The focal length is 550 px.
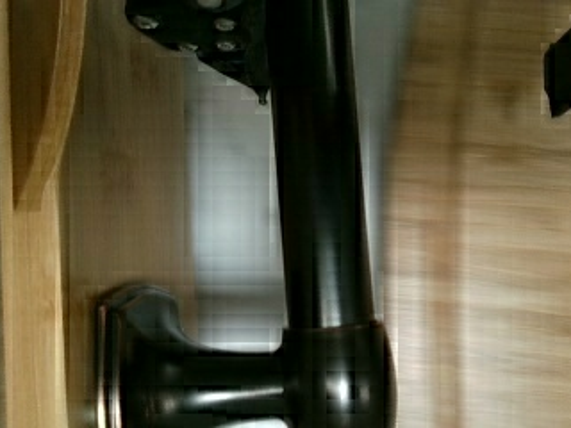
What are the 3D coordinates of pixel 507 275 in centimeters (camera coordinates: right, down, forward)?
(7.9, 2.2, 19.4)

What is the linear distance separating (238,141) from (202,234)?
40 millimetres

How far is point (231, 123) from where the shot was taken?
22.3 centimetres

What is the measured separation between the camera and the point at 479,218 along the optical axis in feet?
0.643

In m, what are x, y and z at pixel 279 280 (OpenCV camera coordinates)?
(-0.002, 0.026, 0.216)

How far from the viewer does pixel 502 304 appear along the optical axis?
194mm

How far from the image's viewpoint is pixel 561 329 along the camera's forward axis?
7.54 inches

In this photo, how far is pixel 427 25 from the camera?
20.3 cm

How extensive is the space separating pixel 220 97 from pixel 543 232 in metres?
0.133

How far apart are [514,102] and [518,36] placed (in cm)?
2.5

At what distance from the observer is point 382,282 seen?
0.654 ft

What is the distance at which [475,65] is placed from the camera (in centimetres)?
20.0

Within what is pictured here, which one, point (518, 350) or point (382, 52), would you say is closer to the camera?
point (518, 350)

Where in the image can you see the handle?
[318, 179]

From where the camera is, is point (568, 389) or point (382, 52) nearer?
point (568, 389)

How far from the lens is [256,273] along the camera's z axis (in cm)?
21.7

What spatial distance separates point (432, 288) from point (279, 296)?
0.194 feet
